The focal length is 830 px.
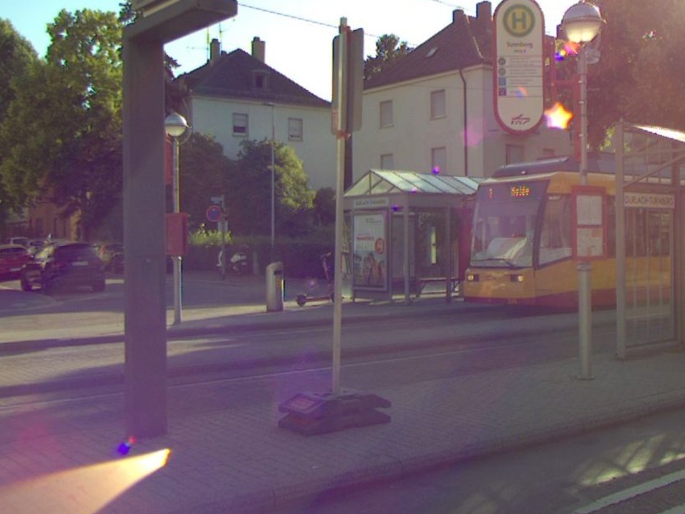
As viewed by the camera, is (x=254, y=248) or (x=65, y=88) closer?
(x=254, y=248)

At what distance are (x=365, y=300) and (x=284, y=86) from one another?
40267 millimetres

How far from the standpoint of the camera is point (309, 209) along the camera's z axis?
165 feet

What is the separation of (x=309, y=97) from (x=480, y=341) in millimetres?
47411

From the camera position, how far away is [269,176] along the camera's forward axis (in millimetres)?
48523

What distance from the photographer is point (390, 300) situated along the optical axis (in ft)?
65.2

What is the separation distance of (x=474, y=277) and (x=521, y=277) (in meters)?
1.24

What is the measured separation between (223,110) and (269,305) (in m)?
37.9

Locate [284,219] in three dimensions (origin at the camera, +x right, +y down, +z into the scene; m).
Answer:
(-3.35, -2.13, 48.40)

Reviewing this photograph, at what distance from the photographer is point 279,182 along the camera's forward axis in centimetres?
4975

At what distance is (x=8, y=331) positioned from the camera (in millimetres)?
14048

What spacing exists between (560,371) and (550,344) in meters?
3.49

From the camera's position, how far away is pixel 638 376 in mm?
8230

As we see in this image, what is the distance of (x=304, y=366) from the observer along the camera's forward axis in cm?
994

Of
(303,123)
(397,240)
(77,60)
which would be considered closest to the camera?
(397,240)

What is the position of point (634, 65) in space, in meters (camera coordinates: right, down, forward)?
(10.41, -6.56, 29.32)

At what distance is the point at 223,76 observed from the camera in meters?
55.9

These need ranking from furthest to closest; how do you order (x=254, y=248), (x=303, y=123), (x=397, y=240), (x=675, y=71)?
(x=303, y=123) > (x=254, y=248) > (x=675, y=71) > (x=397, y=240)

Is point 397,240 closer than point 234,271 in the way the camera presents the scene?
Yes

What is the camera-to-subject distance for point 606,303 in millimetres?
18143

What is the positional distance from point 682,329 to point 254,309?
32.2ft

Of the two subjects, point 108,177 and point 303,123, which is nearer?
point 108,177

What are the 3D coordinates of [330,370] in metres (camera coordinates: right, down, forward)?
(-0.13, 1.27, 9.66)
